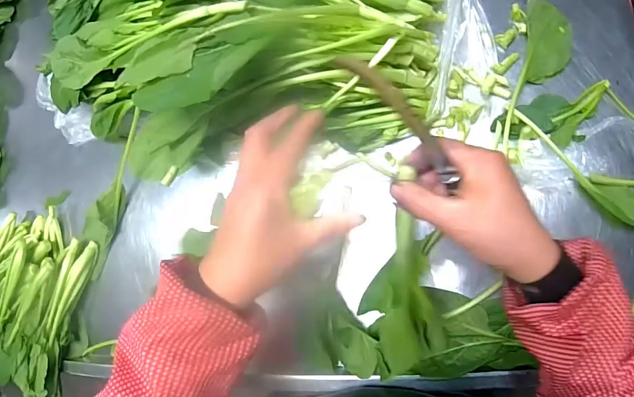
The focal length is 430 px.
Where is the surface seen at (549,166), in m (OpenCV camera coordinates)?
(0.281, -0.050, 0.462)

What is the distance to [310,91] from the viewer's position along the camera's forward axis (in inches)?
19.22

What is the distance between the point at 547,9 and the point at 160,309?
1.965ft

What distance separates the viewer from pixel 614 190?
436mm

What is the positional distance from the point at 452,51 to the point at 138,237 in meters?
0.505

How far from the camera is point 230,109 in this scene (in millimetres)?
494

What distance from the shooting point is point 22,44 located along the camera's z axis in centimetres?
68.0

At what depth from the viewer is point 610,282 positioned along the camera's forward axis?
9.58 inches

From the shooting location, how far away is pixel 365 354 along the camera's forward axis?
470 millimetres

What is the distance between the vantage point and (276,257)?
29.9 centimetres

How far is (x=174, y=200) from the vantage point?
0.586 metres

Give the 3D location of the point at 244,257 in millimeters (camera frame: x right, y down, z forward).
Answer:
(-51, 42, 297)

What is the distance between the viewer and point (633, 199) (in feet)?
1.363

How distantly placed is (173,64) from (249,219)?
19.9cm

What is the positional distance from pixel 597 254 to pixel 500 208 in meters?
0.084

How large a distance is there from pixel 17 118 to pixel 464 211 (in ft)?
2.683

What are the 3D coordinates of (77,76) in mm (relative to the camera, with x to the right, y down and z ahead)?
(-311, -177, 487)
